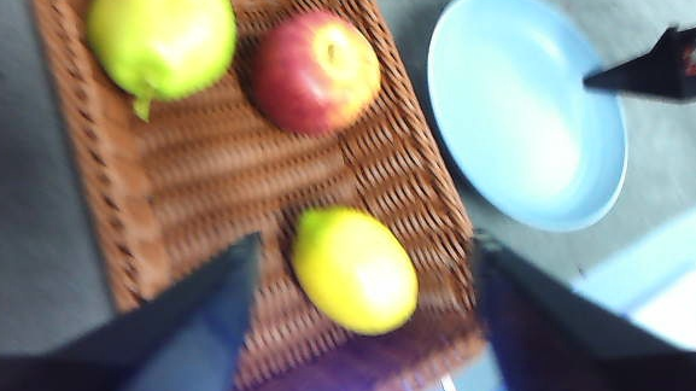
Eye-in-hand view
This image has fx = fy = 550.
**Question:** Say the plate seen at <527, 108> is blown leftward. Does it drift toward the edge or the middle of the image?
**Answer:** the middle

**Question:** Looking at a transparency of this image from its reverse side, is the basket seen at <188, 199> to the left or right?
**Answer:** right

